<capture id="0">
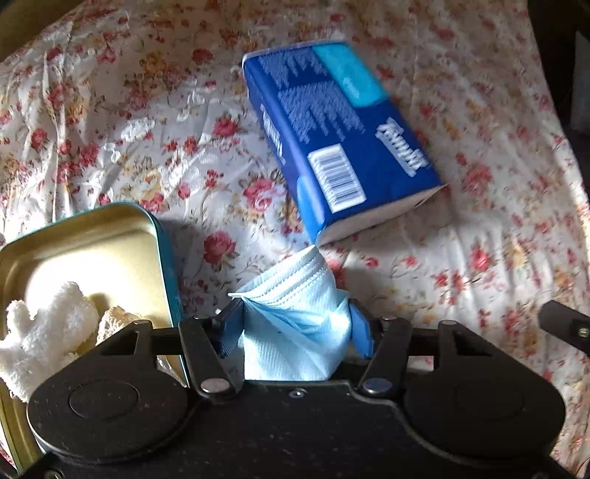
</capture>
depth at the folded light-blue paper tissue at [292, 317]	5.6 in.
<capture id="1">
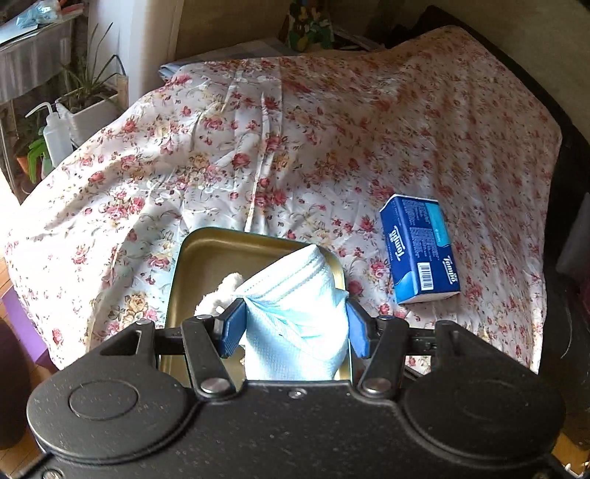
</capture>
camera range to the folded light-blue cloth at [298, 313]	5.4 in.
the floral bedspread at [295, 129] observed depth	15.1 in.
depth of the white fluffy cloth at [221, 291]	10.7 in.
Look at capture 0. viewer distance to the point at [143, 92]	8.6 in.
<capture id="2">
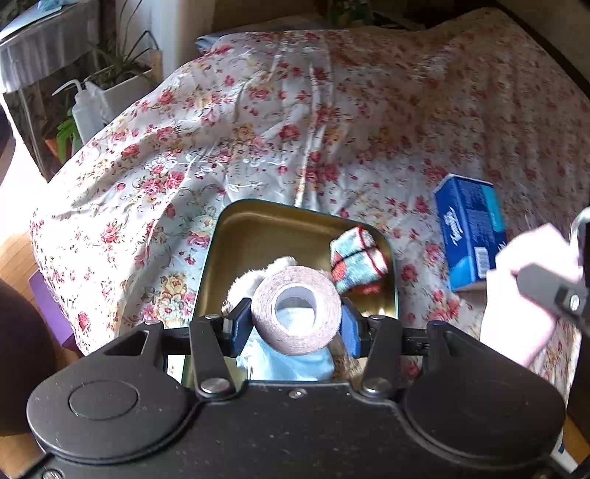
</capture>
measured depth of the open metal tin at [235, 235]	11.7 in.
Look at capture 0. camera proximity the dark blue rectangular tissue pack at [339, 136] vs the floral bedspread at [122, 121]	The dark blue rectangular tissue pack.
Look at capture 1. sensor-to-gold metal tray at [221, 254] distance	13.1 in.
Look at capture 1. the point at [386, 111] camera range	21.5 in.
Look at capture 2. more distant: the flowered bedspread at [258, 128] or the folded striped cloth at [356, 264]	The flowered bedspread.
